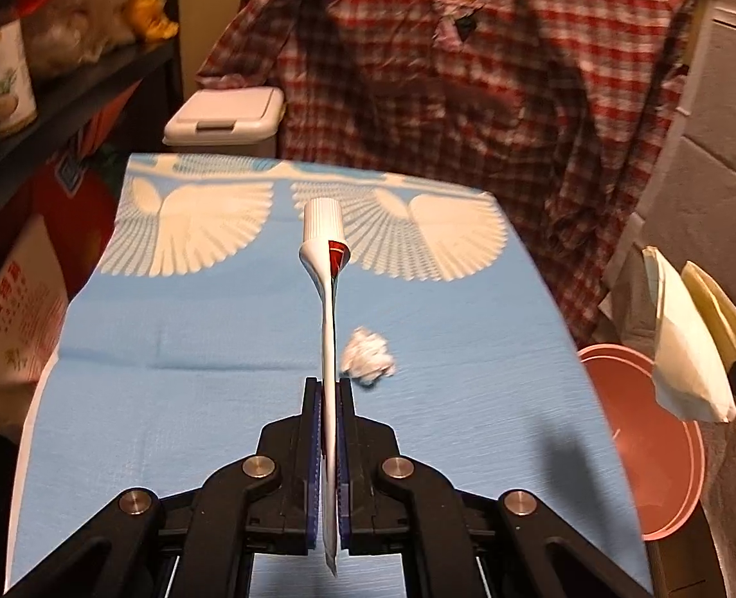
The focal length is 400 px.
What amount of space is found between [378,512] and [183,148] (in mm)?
644

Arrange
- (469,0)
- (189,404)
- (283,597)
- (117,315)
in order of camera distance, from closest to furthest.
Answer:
(283,597)
(189,404)
(117,315)
(469,0)

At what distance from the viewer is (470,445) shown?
0.881ft

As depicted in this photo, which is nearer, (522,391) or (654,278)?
(654,278)

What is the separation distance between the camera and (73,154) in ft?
1.38

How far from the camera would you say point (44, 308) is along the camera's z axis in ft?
1.17

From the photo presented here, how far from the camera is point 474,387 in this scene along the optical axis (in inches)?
12.06

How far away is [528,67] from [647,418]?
57.1cm

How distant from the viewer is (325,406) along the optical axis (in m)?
0.11

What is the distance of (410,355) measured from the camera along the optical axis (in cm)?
32.4

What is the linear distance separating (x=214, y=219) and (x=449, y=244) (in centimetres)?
26.3

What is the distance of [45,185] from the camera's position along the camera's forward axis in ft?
1.23

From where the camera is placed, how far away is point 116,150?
2.013 ft

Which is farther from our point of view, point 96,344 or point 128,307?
point 128,307

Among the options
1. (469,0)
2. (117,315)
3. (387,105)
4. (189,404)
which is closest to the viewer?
(189,404)

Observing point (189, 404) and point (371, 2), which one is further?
point (371, 2)

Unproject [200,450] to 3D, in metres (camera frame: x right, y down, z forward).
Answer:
(-0.111, 0.103, 0.235)

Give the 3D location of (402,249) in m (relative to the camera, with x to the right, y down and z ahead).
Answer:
(0.037, -0.053, 0.424)

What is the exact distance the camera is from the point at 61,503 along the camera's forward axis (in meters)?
0.18

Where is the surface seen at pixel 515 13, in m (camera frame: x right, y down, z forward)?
(0.254, -0.458, 0.490)

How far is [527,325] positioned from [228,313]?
0.28m

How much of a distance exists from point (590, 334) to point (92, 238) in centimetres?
84.2

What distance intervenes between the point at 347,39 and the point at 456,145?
0.937 feet
